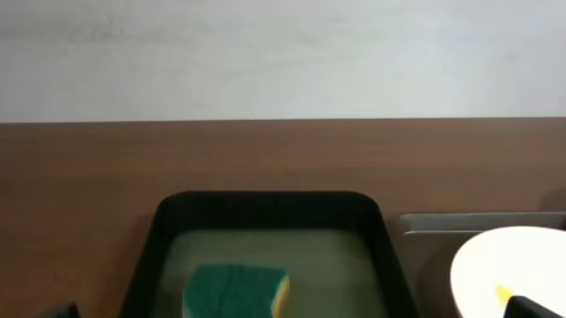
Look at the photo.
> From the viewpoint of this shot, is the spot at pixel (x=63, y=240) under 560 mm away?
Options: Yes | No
Yes
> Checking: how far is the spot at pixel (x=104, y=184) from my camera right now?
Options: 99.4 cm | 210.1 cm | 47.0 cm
47.0 cm
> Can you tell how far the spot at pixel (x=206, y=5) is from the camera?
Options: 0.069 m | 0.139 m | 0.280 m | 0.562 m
0.562 m
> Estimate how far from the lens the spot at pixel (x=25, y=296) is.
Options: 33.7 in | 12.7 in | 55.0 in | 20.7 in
12.7 in
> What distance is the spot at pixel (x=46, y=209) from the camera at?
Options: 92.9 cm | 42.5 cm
42.5 cm
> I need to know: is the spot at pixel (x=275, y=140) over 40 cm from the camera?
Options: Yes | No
Yes
